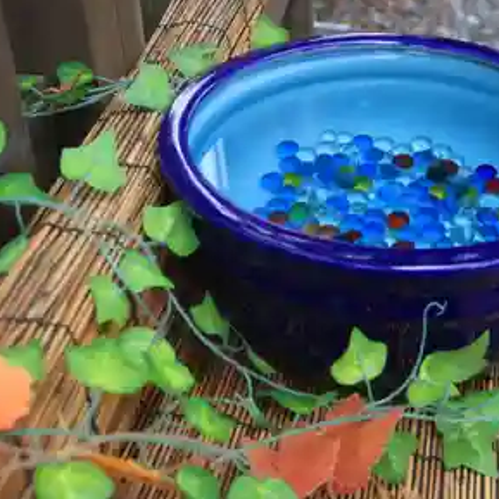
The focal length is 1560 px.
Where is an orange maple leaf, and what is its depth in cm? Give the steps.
Pixel: (358, 442)
Edge pixels: (346, 492), (361, 397)
Span in pixels = √((361 − 346)² + (492 − 397)²) = 96 px
Real span ≈ 7.5 cm
Distance from the camera = focal length × real span ÷ span in pixels = 1560 × 7.5 ÷ 96 = 121.9 cm
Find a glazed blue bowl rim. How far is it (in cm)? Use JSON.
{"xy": [397, 258], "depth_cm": 123.2}
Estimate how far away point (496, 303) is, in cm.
129.3
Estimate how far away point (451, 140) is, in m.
1.55
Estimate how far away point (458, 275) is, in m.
1.24
